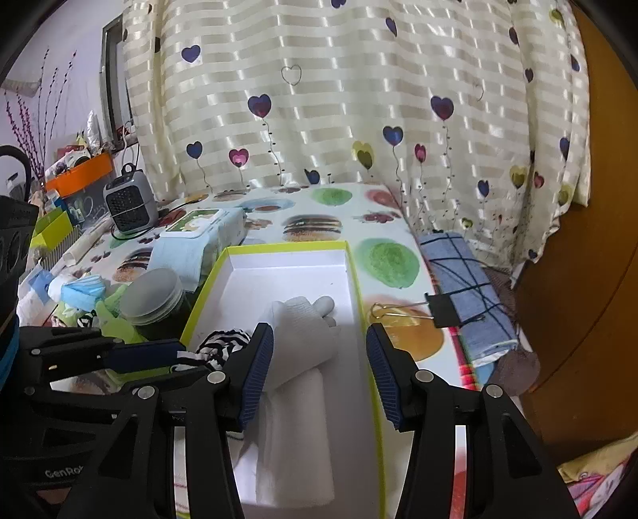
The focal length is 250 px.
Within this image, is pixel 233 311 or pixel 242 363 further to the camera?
pixel 233 311

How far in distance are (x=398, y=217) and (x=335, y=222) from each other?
0.365 feet

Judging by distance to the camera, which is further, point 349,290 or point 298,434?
point 349,290

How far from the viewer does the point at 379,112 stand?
0.46 metres

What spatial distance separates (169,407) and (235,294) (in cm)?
21.1

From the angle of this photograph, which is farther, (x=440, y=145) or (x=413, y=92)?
(x=440, y=145)

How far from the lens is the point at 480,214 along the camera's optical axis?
0.58 m

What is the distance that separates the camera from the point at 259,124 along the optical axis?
0.53 metres

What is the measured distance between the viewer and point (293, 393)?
15.2 centimetres

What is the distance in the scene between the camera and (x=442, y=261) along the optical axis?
1.787 feet

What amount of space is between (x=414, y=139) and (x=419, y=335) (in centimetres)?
48.2

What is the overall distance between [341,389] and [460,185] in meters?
0.62

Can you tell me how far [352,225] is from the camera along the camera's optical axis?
0.39 meters

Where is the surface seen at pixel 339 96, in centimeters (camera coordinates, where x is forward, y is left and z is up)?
(46.1, -5.1, 39.2)

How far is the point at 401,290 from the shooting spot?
26.4cm

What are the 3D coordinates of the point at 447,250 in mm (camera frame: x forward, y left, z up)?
(568, -336, 44)

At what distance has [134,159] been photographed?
0.57 metres

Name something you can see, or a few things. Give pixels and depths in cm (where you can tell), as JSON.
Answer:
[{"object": "blue mask", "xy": [77, 289]}, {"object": "white sock", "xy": [294, 442], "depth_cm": 12.4}, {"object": "small heater", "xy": [128, 204], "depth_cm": 38.7}, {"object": "rolled black-and-white striped sock", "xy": [221, 346], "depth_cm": 16.5}, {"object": "binder clip", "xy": [446, 309], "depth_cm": 23.4}, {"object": "pale grey sock", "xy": [308, 330], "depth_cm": 16.6}]
